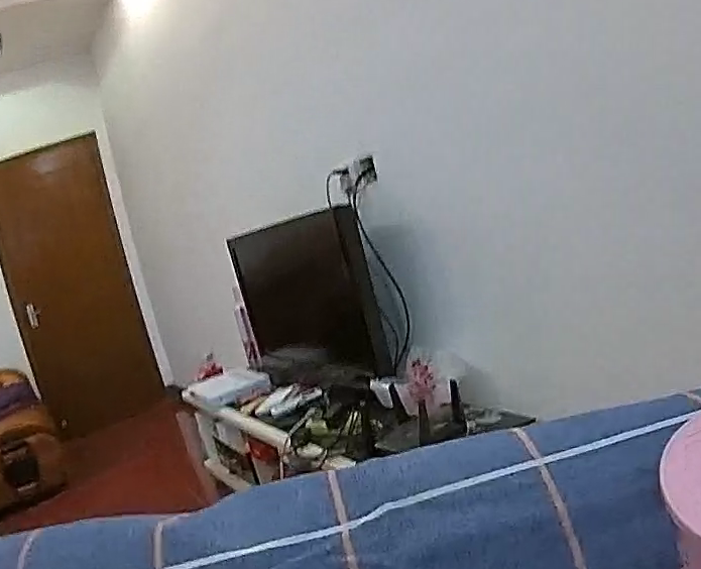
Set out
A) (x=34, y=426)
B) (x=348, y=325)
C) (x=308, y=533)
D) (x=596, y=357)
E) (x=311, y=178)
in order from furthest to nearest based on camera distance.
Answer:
(x=34, y=426) → (x=311, y=178) → (x=348, y=325) → (x=596, y=357) → (x=308, y=533)

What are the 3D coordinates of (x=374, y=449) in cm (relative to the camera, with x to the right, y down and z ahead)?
(5.1, 34.8, 127.9)

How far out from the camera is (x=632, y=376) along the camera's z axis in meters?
1.05

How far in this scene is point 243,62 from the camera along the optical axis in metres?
2.12

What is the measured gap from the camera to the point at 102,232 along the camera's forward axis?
4.27 metres

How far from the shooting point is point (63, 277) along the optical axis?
4.09m

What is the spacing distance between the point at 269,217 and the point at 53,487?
194.9cm

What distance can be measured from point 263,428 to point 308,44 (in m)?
1.12

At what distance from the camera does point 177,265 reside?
3446 millimetres

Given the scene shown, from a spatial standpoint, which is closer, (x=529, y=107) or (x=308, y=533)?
(x=308, y=533)

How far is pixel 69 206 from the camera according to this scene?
4.15 m

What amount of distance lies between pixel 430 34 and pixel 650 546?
4.233 ft

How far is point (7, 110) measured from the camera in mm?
3916

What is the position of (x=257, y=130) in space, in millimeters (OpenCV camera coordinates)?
(-328, -558, 2151)

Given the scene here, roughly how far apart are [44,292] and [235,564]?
14.115 ft

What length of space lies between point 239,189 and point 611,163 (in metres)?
1.65

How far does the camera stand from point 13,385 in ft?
10.69

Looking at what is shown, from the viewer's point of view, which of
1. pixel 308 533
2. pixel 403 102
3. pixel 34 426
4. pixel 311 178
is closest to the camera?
pixel 308 533

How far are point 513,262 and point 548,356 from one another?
20.7 centimetres

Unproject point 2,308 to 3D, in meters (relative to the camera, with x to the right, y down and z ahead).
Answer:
(-2.401, 0.017, 3.833)

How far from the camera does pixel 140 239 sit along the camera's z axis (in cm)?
404.2

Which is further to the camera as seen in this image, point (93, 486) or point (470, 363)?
point (93, 486)
